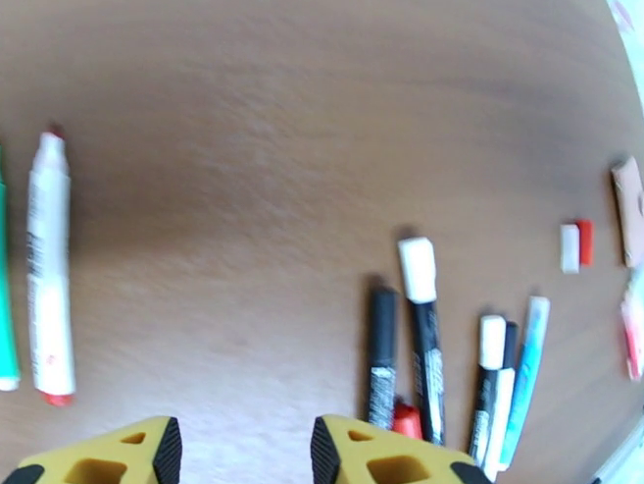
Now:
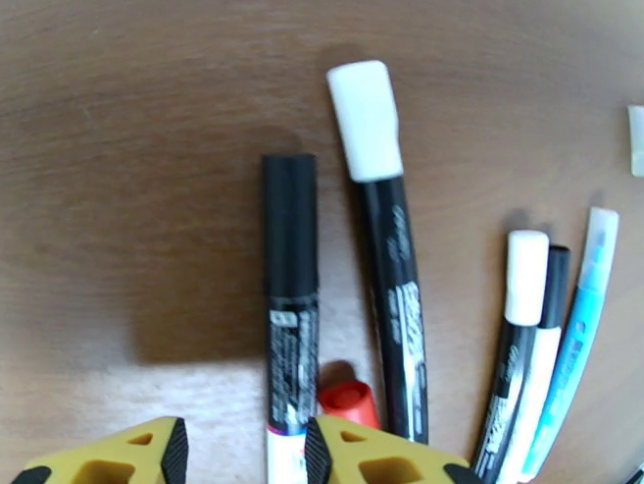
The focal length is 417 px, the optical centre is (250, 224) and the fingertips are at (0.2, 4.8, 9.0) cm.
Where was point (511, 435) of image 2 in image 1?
[489, 436]
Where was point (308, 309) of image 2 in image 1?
[392, 366]
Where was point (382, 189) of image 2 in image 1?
[425, 305]
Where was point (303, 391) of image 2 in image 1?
[390, 411]
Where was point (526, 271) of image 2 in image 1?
[492, 339]
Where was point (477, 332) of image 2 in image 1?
[465, 374]
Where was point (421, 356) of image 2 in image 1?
[442, 389]
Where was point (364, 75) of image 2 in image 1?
[419, 248]
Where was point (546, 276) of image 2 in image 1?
[504, 341]
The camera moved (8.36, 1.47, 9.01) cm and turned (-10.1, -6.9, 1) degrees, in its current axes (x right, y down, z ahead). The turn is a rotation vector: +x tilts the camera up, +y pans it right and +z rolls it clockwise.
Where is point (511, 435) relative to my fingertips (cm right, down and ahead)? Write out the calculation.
In image 1: (489, 436)
Lens distortion: too large to triangulate
Depth ~ 12.7 cm
Right of the camera ~ 10.9 cm
Down from the camera ~ 8.7 cm
Offset = (right, down, depth) - fingertips = (10.9, 8.7, 12.7) - (0.2, 4.8, 9.0) = (10.7, 3.9, 3.7) cm
Between the fingers? no
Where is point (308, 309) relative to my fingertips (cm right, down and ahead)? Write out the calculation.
In image 1: (392, 366)
Lens distortion: too large to triangulate
Depth ~ 10.9 cm
Right of the camera = (x - centre x) * depth / focal length = (308 - 250) * 10.9 / 417 = 1.5 cm
Down from the camera = (y - centre y) * depth / focal length = (309 - 224) * 10.9 / 417 = 2.2 cm
Offset = (right, down, depth) - fingertips = (1.5, 2.2, 10.9) - (0.2, 4.8, 9.0) = (1.3, -2.6, 1.9) cm
Between the fingers? no
